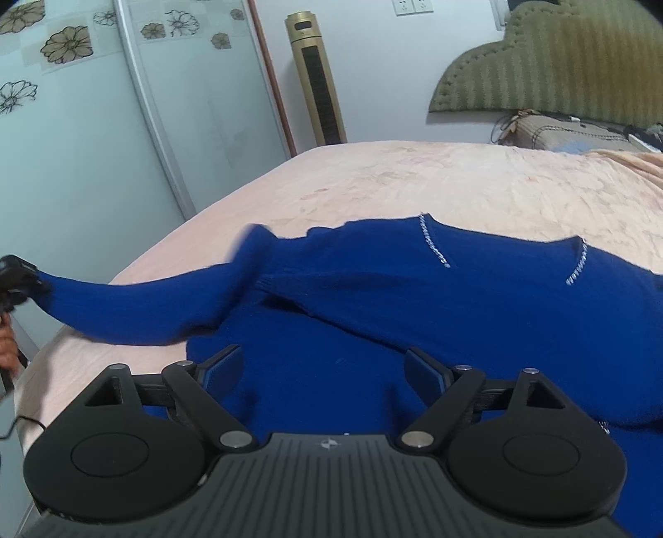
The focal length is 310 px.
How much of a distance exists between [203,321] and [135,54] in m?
0.962

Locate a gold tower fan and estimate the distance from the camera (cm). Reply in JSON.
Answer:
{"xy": [317, 83], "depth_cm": 108.5}

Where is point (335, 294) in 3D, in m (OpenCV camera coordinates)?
(0.005, 0.015, 0.271)

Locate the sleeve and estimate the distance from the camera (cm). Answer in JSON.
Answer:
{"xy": [137, 311], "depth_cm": 26.9}

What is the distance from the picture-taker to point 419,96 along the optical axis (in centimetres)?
120.1

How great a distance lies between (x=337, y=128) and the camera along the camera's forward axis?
1.204 meters

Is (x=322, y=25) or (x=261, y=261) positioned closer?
(x=261, y=261)

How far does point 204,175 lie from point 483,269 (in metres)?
1.031

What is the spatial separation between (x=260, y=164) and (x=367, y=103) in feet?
1.929

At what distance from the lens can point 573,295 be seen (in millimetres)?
209

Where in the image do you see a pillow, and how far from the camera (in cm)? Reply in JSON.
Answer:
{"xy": [572, 133], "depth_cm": 73.6}

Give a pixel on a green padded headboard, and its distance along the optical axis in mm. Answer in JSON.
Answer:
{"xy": [551, 62], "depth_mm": 812}

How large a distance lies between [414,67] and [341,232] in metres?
1.233

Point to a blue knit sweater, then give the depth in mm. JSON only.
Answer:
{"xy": [477, 306], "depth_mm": 233}

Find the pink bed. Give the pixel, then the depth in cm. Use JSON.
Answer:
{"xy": [414, 182], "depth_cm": 46.8}

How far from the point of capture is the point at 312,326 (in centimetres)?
25.6

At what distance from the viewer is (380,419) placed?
175 millimetres

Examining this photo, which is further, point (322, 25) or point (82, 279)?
point (322, 25)

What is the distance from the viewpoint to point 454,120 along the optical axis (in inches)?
47.66

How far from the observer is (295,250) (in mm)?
349

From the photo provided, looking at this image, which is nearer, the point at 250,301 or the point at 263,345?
the point at 263,345

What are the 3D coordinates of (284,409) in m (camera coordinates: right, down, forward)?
(-0.031, 0.090, 0.195)

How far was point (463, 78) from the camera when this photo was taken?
1.054 metres
